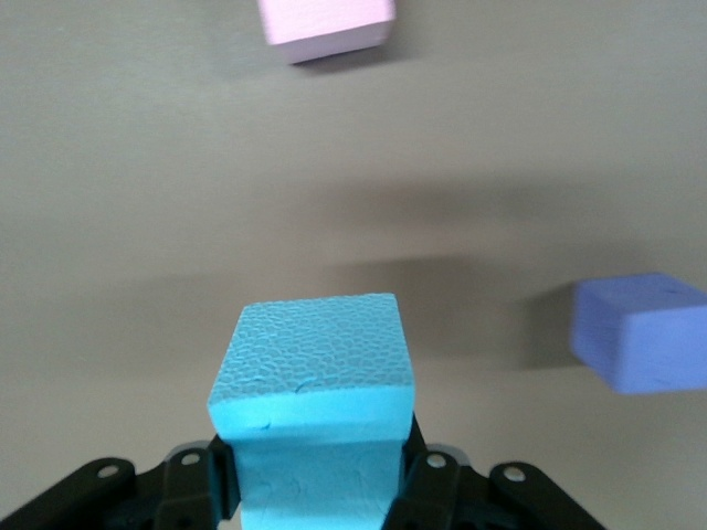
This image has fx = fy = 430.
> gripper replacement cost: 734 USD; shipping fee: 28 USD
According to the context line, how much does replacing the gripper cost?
734 USD
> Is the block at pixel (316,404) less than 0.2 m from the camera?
yes
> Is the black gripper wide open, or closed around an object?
Closed around an object
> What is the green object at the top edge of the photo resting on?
The object at the top edge is pink, not green, and it rests on a plain greyish surface.
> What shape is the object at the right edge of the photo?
It is shaped like a cube or a short rectangular block.
